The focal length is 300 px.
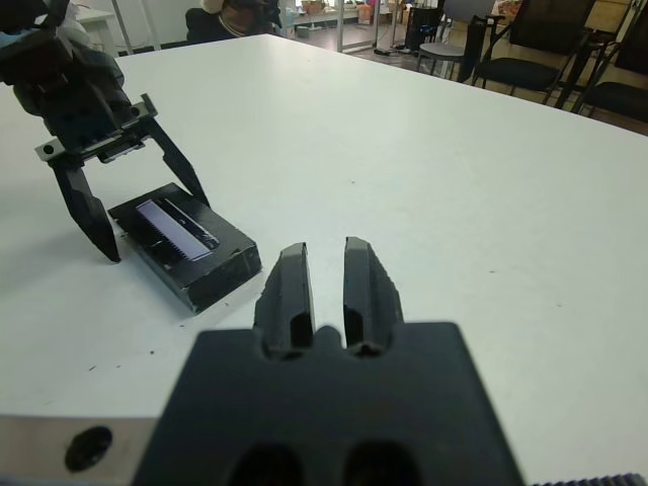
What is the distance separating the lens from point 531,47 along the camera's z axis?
5.517ft

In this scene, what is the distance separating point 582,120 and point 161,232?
1.792 ft

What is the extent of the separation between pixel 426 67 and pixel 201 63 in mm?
2390

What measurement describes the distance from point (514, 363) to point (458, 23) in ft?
8.004

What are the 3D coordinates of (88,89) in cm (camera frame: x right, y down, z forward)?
(-15.4, -10.6, 18.3)

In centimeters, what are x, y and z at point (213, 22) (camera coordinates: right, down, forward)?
(-69.6, -135.7, 169.9)

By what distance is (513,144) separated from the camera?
36.4 centimetres

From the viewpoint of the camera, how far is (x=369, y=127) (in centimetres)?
39.7

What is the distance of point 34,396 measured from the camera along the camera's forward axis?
0.501ft

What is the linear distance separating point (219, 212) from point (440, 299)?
197mm

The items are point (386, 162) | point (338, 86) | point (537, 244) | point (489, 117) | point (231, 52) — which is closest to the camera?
point (537, 244)

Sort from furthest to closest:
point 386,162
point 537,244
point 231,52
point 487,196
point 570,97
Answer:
1. point 570,97
2. point 231,52
3. point 386,162
4. point 487,196
5. point 537,244

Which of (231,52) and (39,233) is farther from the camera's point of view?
(231,52)

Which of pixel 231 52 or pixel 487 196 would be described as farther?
pixel 231 52

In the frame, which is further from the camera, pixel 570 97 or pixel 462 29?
pixel 462 29

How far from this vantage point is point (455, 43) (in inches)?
77.23

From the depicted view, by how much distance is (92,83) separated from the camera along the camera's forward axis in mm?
186

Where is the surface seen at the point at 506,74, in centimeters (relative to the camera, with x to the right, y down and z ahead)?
(97.0, -104.6, 168.0)

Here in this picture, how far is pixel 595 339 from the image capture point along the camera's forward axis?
0.179 m

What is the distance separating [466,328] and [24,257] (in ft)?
1.060

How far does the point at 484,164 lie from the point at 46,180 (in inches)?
18.12

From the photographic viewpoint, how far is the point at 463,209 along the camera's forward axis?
27.0 cm

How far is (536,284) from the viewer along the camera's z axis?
0.210 metres
